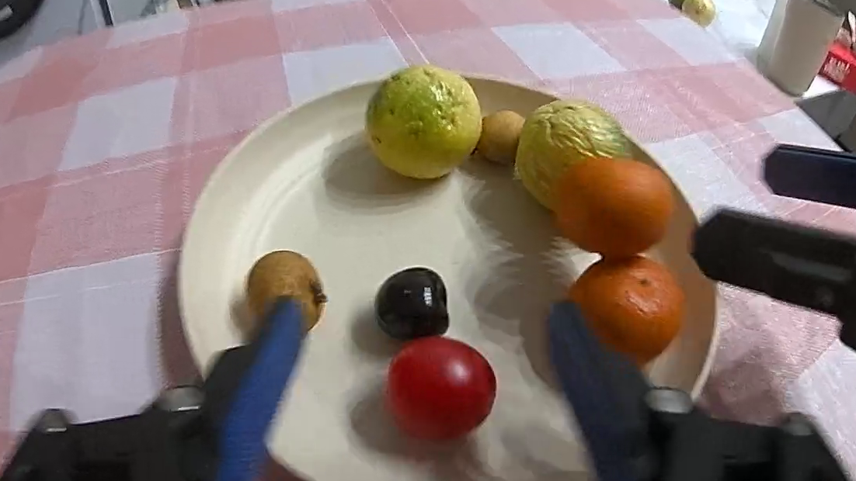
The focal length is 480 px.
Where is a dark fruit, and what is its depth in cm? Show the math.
Position in the image: (409, 305)
Endpoints: (374, 309), (446, 298)
Size in the image = √((446 - 374)² + (309 - 298)²) = 73 px
Real size ≈ 2.3 cm
Distance = focal length × real size / size in the image = 480 × 2.3 / 73 = 15.1 cm
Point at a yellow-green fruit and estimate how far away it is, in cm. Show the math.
Position in the image: (422, 119)
Endpoints: (366, 122), (481, 122)
Size in the image = 481 - 366 = 115 px
Real size ≈ 4.7 cm
Distance = focal length × real size / size in the image = 480 × 4.7 / 115 = 19.6 cm
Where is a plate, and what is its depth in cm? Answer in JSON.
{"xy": [306, 186], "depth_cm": 20.5}
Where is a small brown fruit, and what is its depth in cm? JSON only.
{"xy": [280, 274], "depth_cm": 14.3}
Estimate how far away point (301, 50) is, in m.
0.31
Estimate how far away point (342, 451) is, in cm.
12.3
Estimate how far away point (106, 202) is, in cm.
19.9
